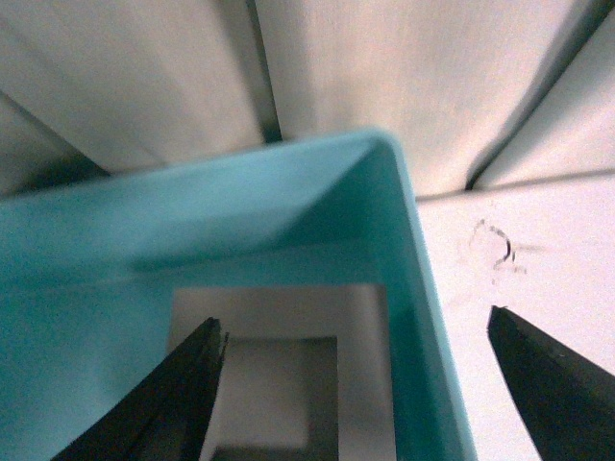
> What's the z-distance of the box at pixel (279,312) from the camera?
16.1 centimetres
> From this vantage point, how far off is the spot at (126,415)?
6.7 centimetres
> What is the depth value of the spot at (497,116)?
17.2 centimetres
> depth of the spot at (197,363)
8.2 centimetres
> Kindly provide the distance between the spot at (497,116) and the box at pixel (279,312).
13.1 centimetres
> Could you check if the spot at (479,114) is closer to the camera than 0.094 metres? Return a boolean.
false
